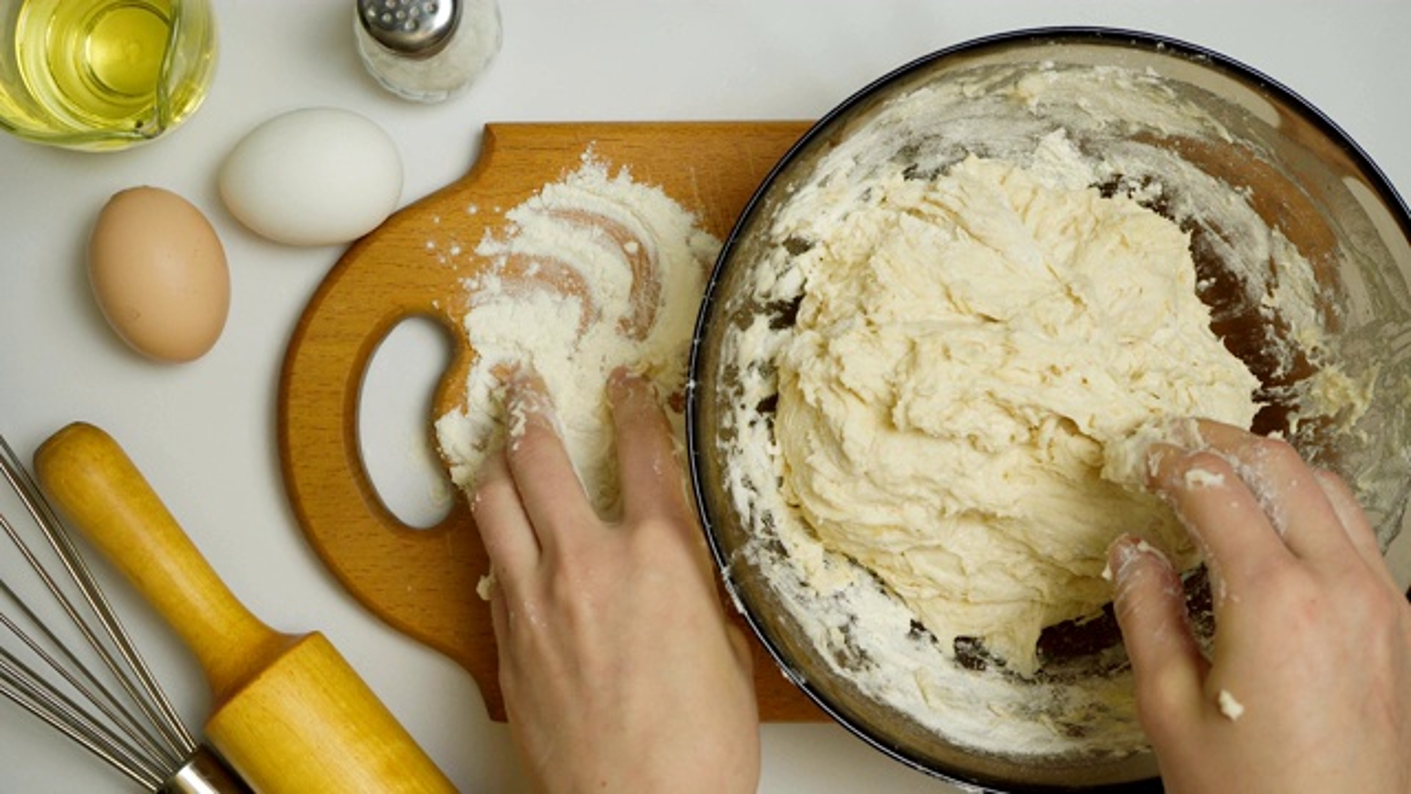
Does the wooden cutting board measure wider than 0.1 metres across? Yep.
How wide must the gripper open to fit around the brown egg at [159, 274] in metres? Roughly 0.042 metres.
How broad is the sticky dough at [993, 391] in metres? Roughly 0.156 metres.
Would the pile of white flour make it through a 0.05 metres-wide passage? Nope.
What's the camera depth reading for the wooden cutting board in metres? Roughly 0.587 metres.
Jaw opening for the white egg at [314, 177] in metres? Roughly 0.043 metres.
What's the camera depth reading for the brown egg at [159, 274] in metres? Roughly 0.561 metres.
